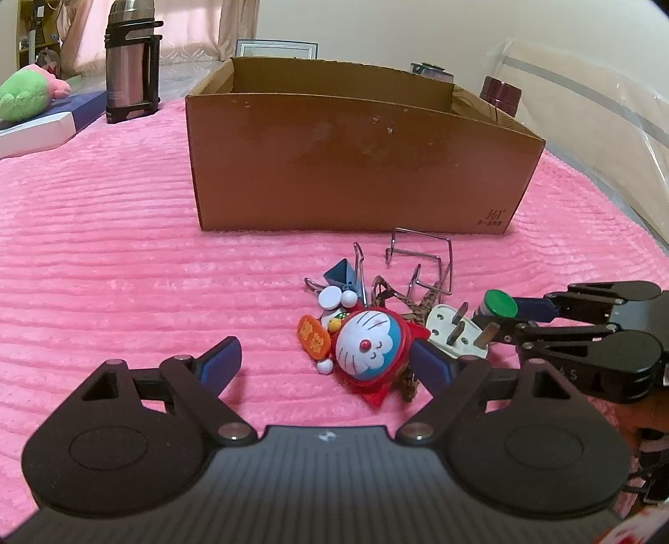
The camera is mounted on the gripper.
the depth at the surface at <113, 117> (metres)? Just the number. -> 0.503
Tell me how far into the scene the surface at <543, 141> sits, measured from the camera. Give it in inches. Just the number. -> 9.6
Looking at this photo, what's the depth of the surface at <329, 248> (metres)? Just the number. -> 0.271
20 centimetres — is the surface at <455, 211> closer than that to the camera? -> no
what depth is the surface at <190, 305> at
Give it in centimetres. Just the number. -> 20.4
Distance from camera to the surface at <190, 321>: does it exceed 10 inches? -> no
